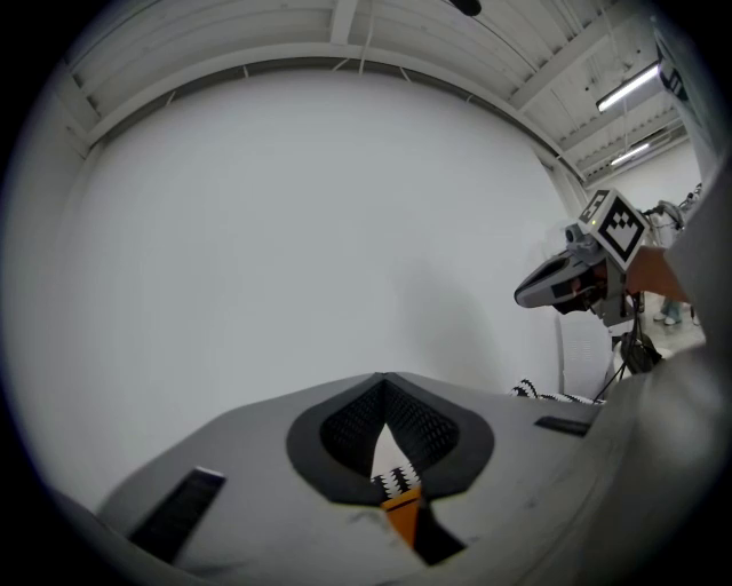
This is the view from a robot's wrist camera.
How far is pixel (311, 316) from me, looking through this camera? Pixel (311, 316) sits about 16.6 inches away.
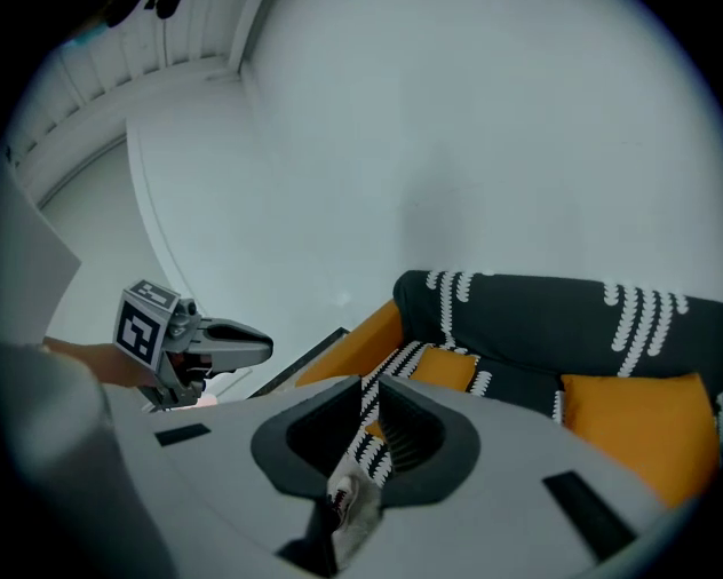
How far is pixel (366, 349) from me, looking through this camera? Pixel (366, 349) sits about 26.1 inches away.
